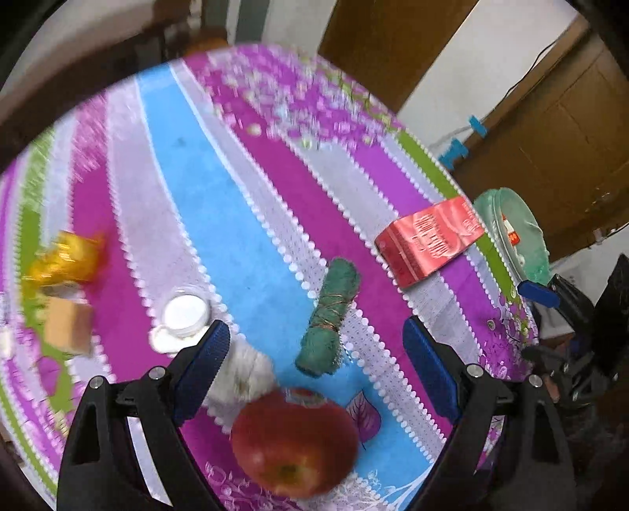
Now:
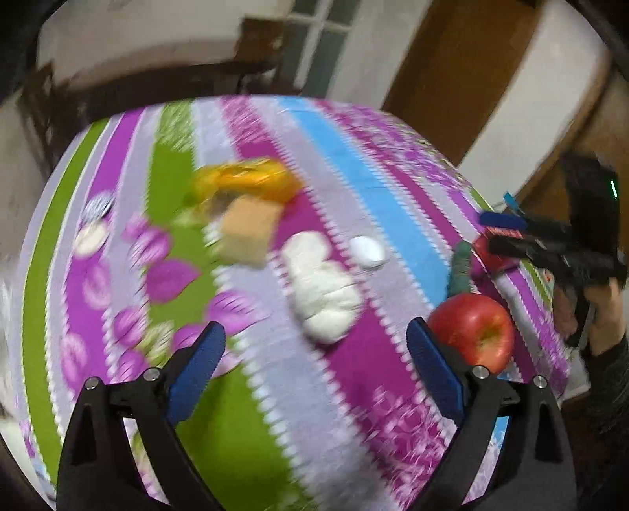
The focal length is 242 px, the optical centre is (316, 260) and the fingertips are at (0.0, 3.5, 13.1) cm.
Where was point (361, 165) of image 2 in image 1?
[209, 150]
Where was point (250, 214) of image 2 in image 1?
[55, 321]
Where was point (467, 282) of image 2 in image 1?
[327, 340]
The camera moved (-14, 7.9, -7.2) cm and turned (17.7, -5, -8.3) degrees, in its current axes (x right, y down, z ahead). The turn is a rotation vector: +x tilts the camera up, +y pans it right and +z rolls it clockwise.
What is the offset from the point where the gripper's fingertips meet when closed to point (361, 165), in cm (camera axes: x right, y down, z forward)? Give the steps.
Match in image 1: (209, 150)
Lens distortion: too large to triangulate
Estimated depth ~ 30.6 cm
Right of the camera ~ 6.2 cm
Down from the camera ~ -12.8 cm
Offset = (right, down, depth) - fingertips = (6.2, -12.8, 30.6) - (0.0, 3.5, 13.1) = (6.2, -16.3, 17.5) cm
Between the fingers? no
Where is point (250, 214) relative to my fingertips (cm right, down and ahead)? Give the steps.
Match in image 1: (55, 321)
Lens distortion: too large to triangulate
Estimated depth ~ 16.7 cm
Right of the camera ~ -4.7 cm
Down from the camera ~ -3.3 cm
Offset = (right, down, depth) - fingertips = (-4.7, -3.3, 16.7) - (0.0, 3.5, 13.1) = (-4.7, -6.8, 3.6) cm
Between the fingers? no
